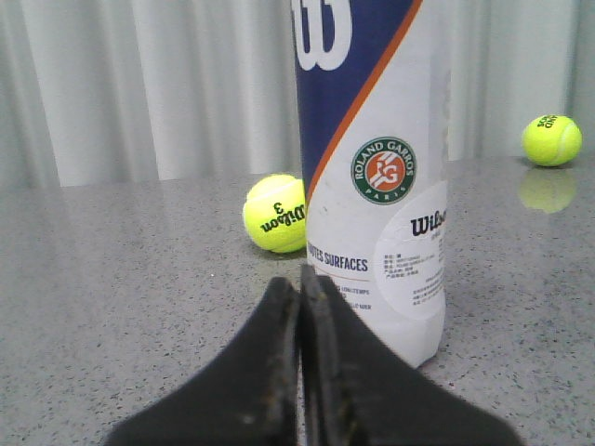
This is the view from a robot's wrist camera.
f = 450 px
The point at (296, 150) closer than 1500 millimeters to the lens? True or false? true
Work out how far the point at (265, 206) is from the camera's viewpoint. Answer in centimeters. 37.0 centimeters
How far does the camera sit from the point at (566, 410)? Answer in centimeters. 21.3 centimeters
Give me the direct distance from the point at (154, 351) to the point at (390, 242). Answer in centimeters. 16.4 centimeters
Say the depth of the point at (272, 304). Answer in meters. 0.102 meters
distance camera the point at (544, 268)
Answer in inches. 13.4 inches
